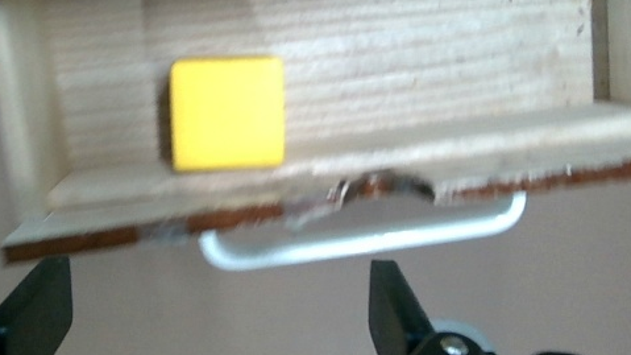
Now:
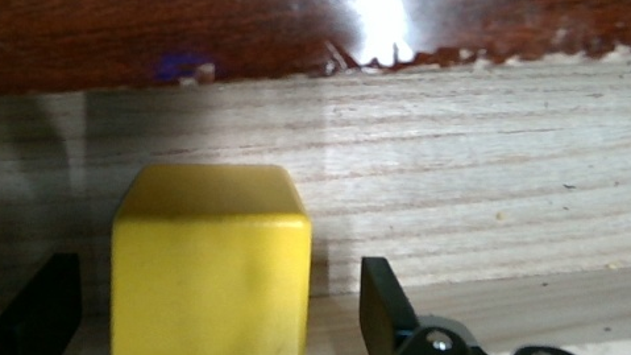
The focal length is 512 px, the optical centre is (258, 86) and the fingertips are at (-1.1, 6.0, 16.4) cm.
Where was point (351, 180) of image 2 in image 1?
[314, 62]
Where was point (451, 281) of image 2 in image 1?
[386, 128]
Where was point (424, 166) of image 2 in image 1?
[362, 51]
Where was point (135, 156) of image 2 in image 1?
[176, 53]
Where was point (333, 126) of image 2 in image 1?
[300, 26]
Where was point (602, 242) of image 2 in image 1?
[487, 97]
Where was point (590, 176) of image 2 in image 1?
[474, 52]
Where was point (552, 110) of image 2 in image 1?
[444, 8]
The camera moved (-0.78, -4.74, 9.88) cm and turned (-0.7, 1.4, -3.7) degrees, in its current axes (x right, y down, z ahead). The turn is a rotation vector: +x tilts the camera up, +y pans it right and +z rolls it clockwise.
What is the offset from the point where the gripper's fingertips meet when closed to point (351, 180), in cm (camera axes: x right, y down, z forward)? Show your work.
Match in image 1: (314, 62)
Lens distortion: small
Without the rotation = (314, 62) rotated by (0.7, -1.4, 3.7) degrees = (303, 59)
Shift in y = 59 − 180 = -121 px
Pixels from centre = 59 − 86 = -27 px
Depth = (focal length × move down − pixels from centre × move ahead) / shift = (512 × (-4.74) − (-27) × 9.88) / (-121) = (-2426.88 − (-266.76)) / (-121) = -2160.12 / (-121) = 17.9 cm
Right of the camera = (x − centre x) × depth / focal length = (351 − 258) × 17.9 / 512 = 3.3 cm
Down from the camera = (y − centre y) × depth / focal length = (180 − 86) × 17.9 / 512 = 3.3 cm
Offset = (right, down, depth) − fingertips = (3.3, 3.3, 17.9) − (-1.1, 6.0, 16.4) = (4.4, -2.7, 1.5) cm
Is that point where the fingertips would close? no
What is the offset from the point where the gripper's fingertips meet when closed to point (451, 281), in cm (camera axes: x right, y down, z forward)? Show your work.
Match in image 1: (386, 128)
Lens distortion: small
Without the rotation = (386, 128) rotated by (0.7, -1.4, 3.7) degrees = (370, 129)
Shift in y = 129 − 281 = -152 px
Pixels from centre = 129 − 86 = 43 px
Depth = (focal length × move down − pixels from centre × move ahead) / shift = (512 × (-4.74) − 43 × 9.88) / (-152) = (-2426.88 − 424.84) / (-152) = -2851.72 / (-152) = 18.8 cm
Right of the camera = (x − centre x) × depth / focal length = (451 − 258) × 18.8 / 512 = 7.1 cm
Down from the camera = (y − centre y) × depth / focal length = (281 − 86) × 18.8 / 512 = 7.2 cm
Offset = (right, down, depth) − fingertips = (7.1, 7.2, 18.8) − (-1.1, 6.0, 16.4) = (8.2, 1.2, 2.4) cm
Is that point where the fingertips would close? no
